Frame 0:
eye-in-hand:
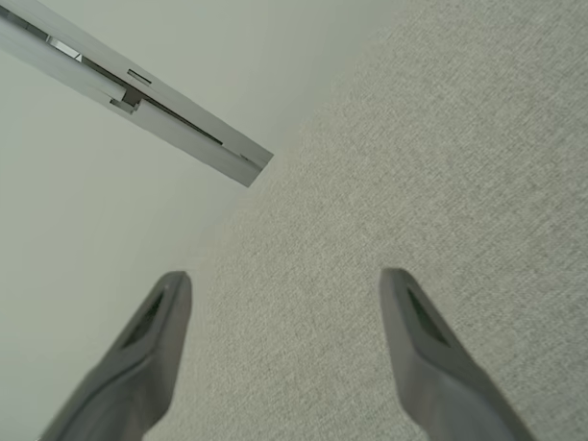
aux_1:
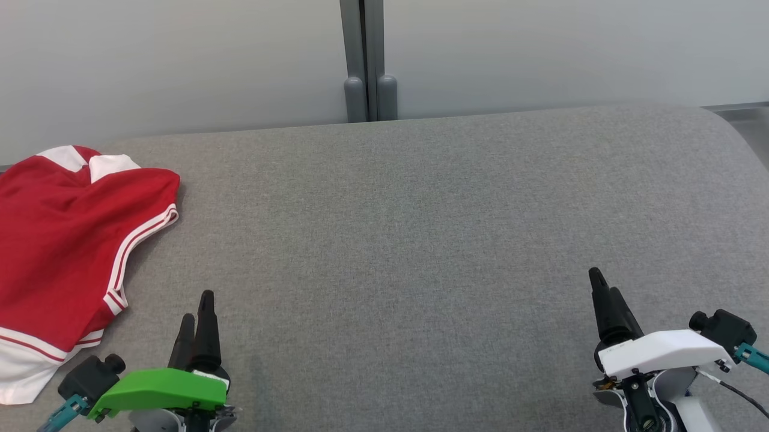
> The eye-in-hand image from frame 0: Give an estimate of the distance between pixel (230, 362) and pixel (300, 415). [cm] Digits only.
8.8
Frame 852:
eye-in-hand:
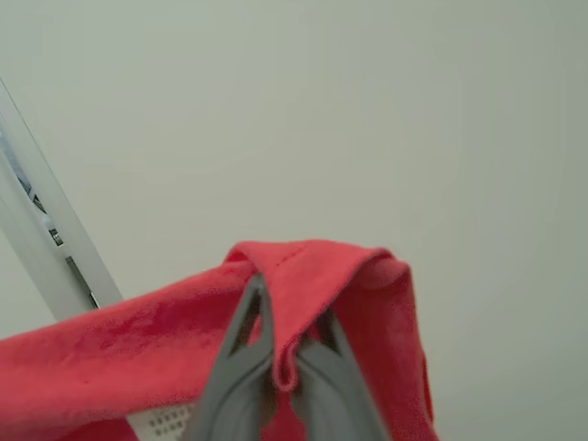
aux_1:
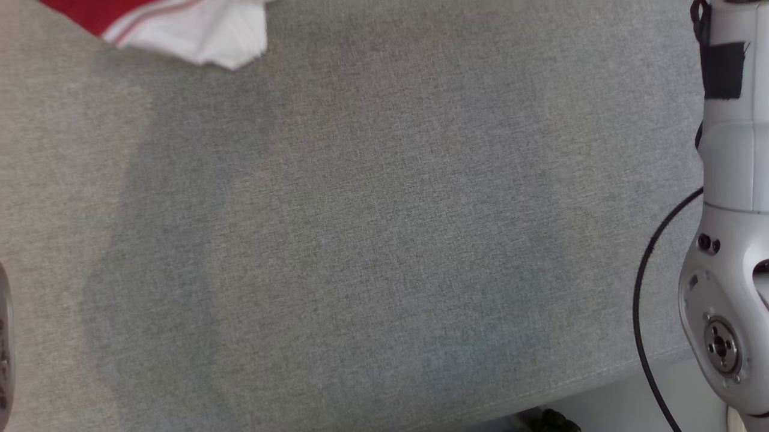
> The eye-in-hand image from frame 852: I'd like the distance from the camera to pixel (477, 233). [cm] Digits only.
50.1
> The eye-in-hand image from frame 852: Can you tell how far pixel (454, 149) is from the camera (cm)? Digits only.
49.2
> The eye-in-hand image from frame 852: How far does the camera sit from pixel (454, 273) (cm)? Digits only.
50.6
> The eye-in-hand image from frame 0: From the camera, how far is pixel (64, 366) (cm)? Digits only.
98.4
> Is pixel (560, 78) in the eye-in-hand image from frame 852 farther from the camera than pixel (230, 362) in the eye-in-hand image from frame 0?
yes
